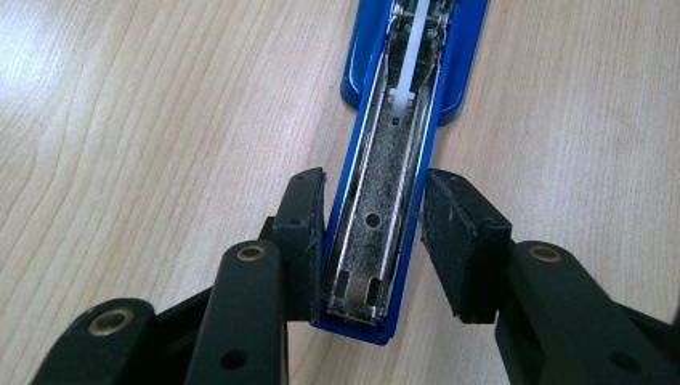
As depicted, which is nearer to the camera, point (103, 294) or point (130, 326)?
point (130, 326)

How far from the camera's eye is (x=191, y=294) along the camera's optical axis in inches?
5.10

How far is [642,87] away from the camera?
0.14 metres

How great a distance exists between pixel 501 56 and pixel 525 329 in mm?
124

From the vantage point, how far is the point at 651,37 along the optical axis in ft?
0.49

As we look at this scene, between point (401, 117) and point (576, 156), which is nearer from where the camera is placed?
point (401, 117)

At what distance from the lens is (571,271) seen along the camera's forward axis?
0.07 meters

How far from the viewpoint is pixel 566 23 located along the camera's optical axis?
153mm

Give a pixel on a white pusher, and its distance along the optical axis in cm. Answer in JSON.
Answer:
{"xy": [412, 55], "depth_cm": 10.3}

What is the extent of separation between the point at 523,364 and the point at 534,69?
0.13 metres

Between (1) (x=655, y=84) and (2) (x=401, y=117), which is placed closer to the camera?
(2) (x=401, y=117)

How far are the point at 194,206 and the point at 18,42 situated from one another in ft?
0.39

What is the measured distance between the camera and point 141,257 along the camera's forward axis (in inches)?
5.26

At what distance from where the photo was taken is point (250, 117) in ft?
0.48

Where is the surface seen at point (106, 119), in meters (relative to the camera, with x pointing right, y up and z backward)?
(-0.100, 0.032, -0.148)

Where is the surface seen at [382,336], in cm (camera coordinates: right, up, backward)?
(1.1, -3.8, -9.3)

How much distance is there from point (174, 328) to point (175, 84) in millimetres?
120

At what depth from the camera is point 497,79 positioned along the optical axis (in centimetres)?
14.7
